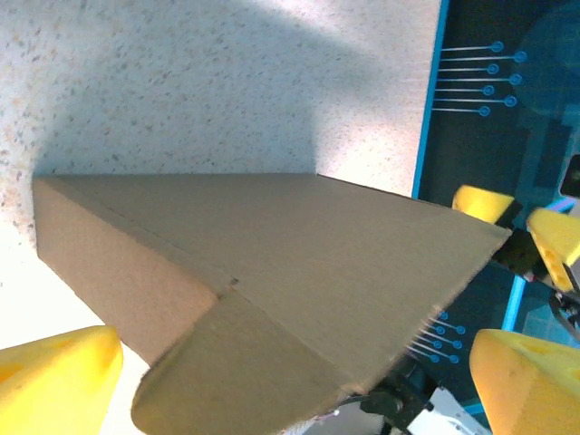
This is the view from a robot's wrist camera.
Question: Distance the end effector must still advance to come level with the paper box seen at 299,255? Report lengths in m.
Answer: 0.057

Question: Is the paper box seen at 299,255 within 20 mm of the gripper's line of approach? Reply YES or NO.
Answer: YES

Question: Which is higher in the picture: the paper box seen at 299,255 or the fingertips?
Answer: the paper box seen at 299,255

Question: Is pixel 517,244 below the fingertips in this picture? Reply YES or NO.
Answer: NO

